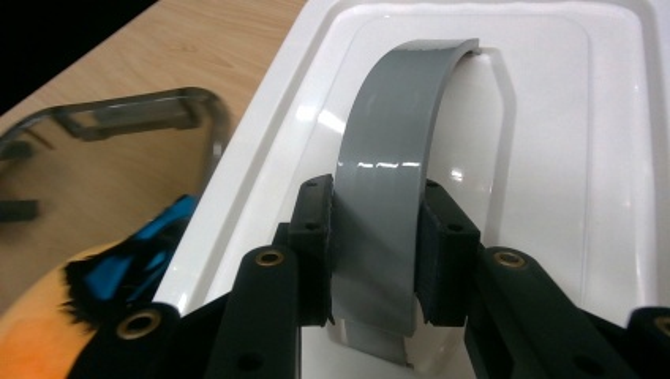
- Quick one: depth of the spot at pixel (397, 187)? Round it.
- 0.09 meters
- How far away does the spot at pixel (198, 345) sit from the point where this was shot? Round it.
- 0.06 meters
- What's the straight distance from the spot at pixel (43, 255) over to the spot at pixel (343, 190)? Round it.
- 0.37 meters
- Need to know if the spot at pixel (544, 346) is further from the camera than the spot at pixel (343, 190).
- no
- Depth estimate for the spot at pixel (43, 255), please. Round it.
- 0.33 meters
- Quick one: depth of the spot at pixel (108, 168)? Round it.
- 0.37 meters
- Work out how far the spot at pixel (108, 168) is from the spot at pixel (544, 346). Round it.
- 0.43 meters
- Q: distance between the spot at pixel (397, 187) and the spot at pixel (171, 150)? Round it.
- 0.34 meters
